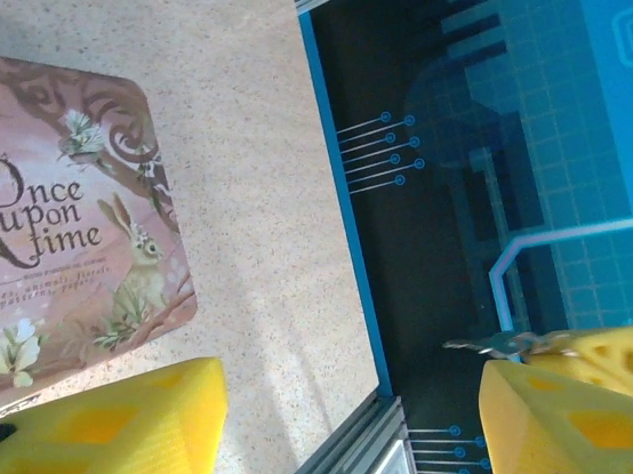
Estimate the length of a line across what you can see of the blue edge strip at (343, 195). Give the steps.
True span ≈ 69.5 cm
Opposite edges: (305, 13), (385, 395)
Span in pixels = √((385 − 305)² + (395 − 13)²) = 390 px
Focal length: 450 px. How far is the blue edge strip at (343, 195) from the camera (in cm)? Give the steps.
Distance = focal length × true span ÷ span in pixels = 450 × 69.5 ÷ 390 = 80.2 cm
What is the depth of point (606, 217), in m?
0.620
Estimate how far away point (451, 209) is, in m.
0.717
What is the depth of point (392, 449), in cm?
71.5
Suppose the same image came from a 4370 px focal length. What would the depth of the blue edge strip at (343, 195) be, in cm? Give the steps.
Distance = focal length × true span ÷ span in pixels = 4370 × 69.5 ÷ 390 = 778.8 cm
